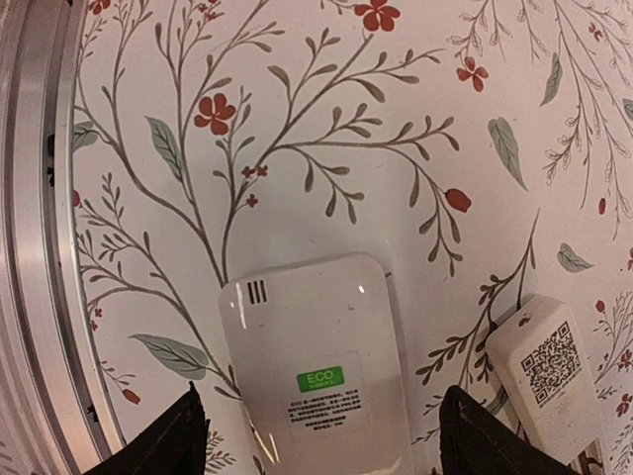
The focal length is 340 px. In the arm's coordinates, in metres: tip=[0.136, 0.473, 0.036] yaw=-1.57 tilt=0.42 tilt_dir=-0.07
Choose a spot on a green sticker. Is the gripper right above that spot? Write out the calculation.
Green sticker: pixel (323, 378)
Going straight down, the gripper lands at: (320, 376)
Gap right in the image ≈ 0.001 m
Gap up in the image ≈ -0.001 m
Image right, in the arm's axes = (cos(yaw), sin(yaw)) = (cos(-1.57), sin(-1.57)) = (0.001, -1.000)
Image up, in the arm's axes = (-sin(yaw), cos(yaw)) = (1.000, 0.001)
Move = gap right × image right + gap up × image up = 0.001 × (0.001, -1.000) + (-0.001) × (1.000, 0.001) = (-0.001, -0.001) m
Target = tip + move = (0.136, 0.473) + (-0.001, -0.001) = (0.135, 0.472) m
Distance to move = √((-0.001)² + (-0.001)²) = 0.001 m
Lined up (within 0.02 m)? 0.001 < 0.02, so yes
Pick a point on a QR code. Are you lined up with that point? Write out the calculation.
QR code: pixel (552, 365)
Going straight down, the gripper lands at: (320, 376)
Gap right in the image ≈ 0.089 m
Gap up in the image ≈ 0.000 m
Image right, in the arm's axes = (cos(yaw), sin(yaw)) = (cos(-1.57), sin(-1.57)) = (0.001, -1.000)
Image up, in the arm's axes = (-sin(yaw), cos(yaw)) = (1.000, 0.001)
Move = gap right × image right + gap up × image up = 0.089 × (0.001, -1.000) + 0.000 × (1.000, 0.001) = (0.000, -0.089) m
Target = tip + move = (0.136, 0.473) + (0.000, -0.089) = (0.136, 0.384) m
Distance to move = √(0.000² + (-0.089)²) = 0.089 m
Lined up (within 0.02 m)? 0.089 ≥ 0.02, so no
